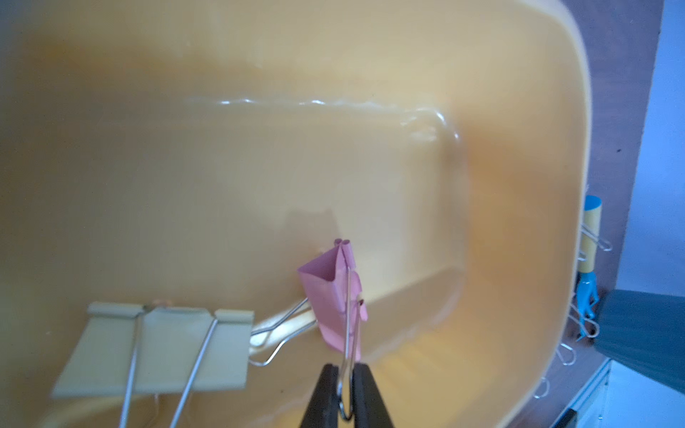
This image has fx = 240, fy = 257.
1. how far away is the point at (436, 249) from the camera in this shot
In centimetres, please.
roughly 17 centimetres
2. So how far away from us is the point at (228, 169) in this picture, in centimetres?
roughly 10 centimetres
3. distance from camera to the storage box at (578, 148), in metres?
roughly 0.12 metres
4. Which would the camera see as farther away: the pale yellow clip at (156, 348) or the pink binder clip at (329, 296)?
the pink binder clip
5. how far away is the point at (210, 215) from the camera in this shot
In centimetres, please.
roughly 10 centimetres
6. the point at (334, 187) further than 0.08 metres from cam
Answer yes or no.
yes
